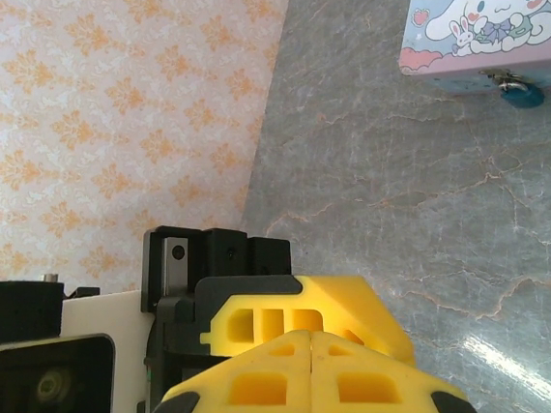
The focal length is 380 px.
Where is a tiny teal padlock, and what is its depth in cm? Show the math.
Location: (520, 94)
Opposite edges: (501, 89), (542, 101)
Size in the image = √((542 - 501)² + (101 - 89)²) = 43 px
Real size ≈ 3.6 cm
Depth = focal length · real size / size in the image = 380 · 3.6 / 43 = 31.8 cm
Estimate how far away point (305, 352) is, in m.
0.078
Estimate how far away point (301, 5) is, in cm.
61.7
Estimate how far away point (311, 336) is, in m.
0.086
